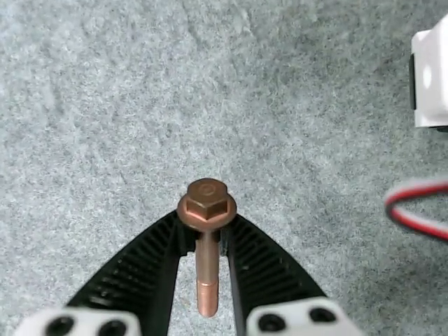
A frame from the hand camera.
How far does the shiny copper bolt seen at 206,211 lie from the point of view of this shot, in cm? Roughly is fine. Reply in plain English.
The estimated depth of the shiny copper bolt seen at 206,211 from the camera is 11 cm.
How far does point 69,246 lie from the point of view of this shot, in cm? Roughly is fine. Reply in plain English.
The estimated depth of point 69,246 from the camera is 24 cm.
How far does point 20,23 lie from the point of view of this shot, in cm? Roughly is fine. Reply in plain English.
The estimated depth of point 20,23 from the camera is 21 cm.
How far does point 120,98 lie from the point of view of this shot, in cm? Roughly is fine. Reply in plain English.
The estimated depth of point 120,98 from the camera is 21 cm.
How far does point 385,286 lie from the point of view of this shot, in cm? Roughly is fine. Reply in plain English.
The estimated depth of point 385,286 from the camera is 21 cm.
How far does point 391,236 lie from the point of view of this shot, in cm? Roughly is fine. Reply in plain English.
The estimated depth of point 391,236 from the camera is 20 cm.
